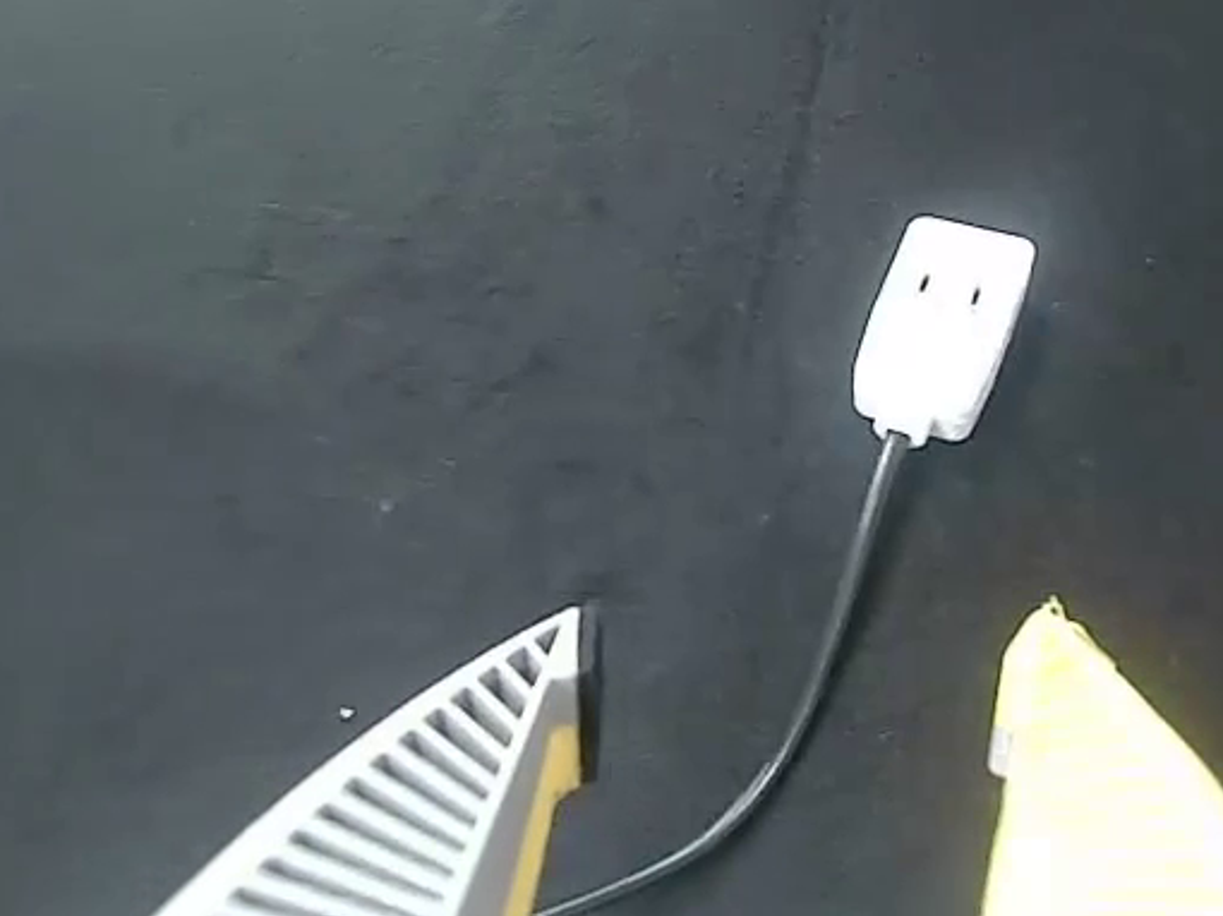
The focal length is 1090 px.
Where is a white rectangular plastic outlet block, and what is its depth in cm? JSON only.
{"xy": [958, 281], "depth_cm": 24.2}
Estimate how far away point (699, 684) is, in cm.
23.1
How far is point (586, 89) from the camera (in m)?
0.299
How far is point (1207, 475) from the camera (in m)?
0.233
